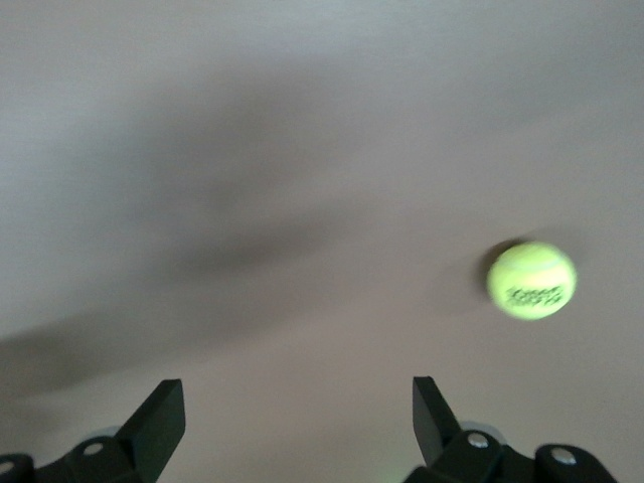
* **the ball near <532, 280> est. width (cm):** 7.4
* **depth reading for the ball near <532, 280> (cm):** 33.8
